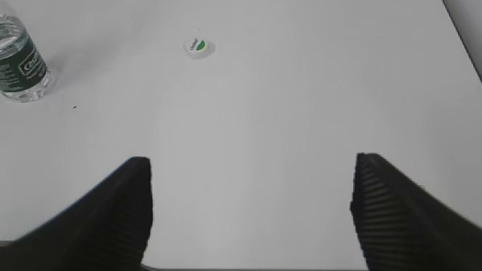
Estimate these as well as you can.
Q1. Is the bottle further left than the gripper is?
A1. yes

Q2. If we only count the gripper's forward direction, how far is the bottle from the fingertips? Reply in plain English.
A2. Still 0.333 m.

